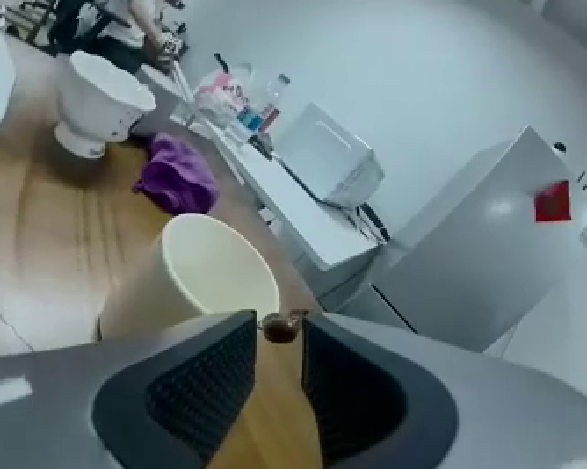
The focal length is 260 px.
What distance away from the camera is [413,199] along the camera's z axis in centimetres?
132.0

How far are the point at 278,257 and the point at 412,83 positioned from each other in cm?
144.8

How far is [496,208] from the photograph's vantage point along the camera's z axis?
0.754m

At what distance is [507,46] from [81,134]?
1.939 m

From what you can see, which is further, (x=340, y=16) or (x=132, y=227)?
(x=340, y=16)

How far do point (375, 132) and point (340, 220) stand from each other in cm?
79.0

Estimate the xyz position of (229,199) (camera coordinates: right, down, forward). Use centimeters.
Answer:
(-11.2, -6.0, 45.0)

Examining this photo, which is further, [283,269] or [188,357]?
[283,269]

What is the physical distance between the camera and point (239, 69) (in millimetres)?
1583

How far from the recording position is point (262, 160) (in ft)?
2.507

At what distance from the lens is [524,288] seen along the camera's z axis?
0.754 meters

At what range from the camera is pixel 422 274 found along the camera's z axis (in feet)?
2.852

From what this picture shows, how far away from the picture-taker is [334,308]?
3.757ft

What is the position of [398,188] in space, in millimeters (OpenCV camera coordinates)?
(564, -236, 1361)

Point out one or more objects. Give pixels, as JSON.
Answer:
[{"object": "white mug", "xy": [188, 278]}]

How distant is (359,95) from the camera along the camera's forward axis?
1.450 m

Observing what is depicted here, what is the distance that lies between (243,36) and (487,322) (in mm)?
2535

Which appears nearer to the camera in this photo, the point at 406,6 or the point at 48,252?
the point at 48,252
